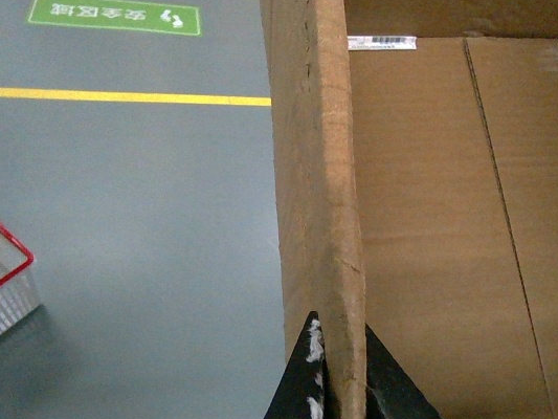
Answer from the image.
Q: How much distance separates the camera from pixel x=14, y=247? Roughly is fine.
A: 1.00 m
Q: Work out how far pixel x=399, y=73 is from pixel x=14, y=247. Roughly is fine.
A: 1.00 m
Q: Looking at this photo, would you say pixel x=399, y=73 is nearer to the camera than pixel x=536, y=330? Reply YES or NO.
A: NO
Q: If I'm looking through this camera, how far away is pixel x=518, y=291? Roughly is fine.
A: 0.26 m
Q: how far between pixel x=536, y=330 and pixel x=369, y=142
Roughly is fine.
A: 0.16 m
